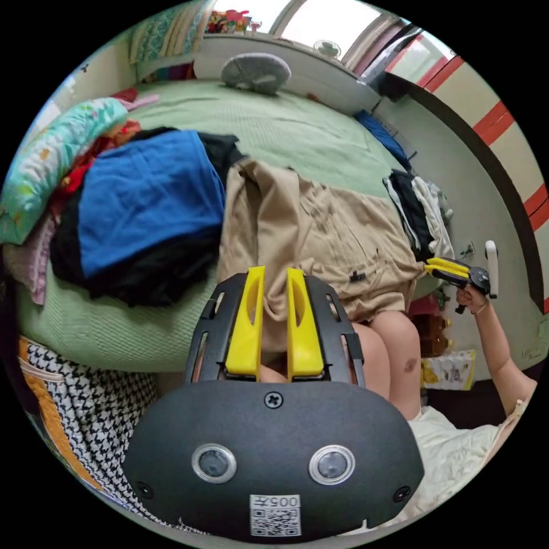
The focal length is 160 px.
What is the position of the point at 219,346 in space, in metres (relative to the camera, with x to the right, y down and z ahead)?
(-0.027, 0.032, 0.068)

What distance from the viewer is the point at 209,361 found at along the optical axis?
0.204 ft

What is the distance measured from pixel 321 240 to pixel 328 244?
0.050ft

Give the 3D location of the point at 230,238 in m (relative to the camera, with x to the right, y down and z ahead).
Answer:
(-0.062, -0.053, 0.202)

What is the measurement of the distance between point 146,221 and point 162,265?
0.216 ft

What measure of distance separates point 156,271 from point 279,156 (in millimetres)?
359

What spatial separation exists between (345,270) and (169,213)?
0.294 metres

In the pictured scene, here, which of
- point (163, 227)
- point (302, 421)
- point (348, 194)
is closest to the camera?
point (302, 421)

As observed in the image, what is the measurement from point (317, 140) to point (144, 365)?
2.382 feet

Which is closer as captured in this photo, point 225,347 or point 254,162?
point 225,347

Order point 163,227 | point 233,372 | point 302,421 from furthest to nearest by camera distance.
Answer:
1. point 163,227
2. point 233,372
3. point 302,421

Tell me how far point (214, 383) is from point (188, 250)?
0.170m

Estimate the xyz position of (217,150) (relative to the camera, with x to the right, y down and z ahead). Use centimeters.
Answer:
(-10.7, -22.7, 22.0)

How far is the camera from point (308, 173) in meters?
0.328

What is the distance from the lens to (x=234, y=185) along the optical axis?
20.3cm

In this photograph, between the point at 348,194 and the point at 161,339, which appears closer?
the point at 161,339

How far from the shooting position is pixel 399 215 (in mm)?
432

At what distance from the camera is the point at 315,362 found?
6.4 centimetres

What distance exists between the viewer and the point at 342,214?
1.065ft

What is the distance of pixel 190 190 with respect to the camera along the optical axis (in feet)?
0.580

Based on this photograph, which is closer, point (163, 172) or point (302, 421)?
point (302, 421)

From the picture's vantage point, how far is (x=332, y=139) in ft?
1.550

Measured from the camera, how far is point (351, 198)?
0.354 m
